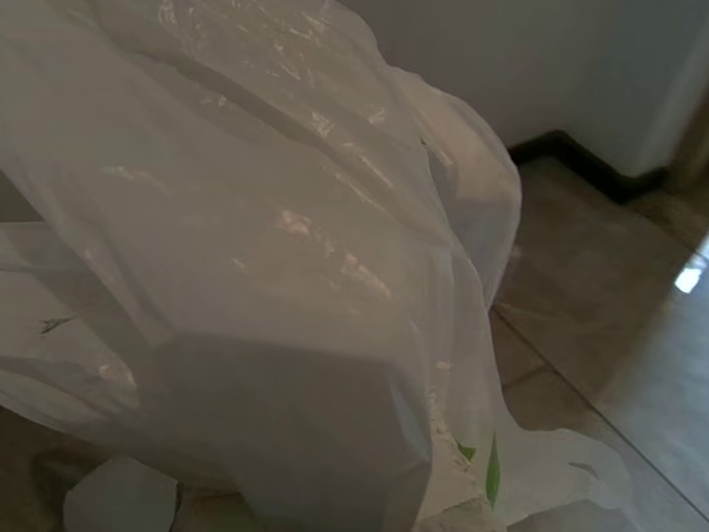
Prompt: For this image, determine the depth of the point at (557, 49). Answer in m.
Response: 1.171 metres.

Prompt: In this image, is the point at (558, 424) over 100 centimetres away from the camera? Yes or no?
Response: No.

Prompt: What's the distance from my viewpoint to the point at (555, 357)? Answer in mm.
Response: 930 millimetres.

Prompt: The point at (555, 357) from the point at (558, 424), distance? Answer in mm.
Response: 111 millimetres.

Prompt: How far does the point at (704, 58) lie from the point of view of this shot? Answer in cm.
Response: 116.3 centimetres.

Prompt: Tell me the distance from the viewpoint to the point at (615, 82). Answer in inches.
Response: 48.9 inches.

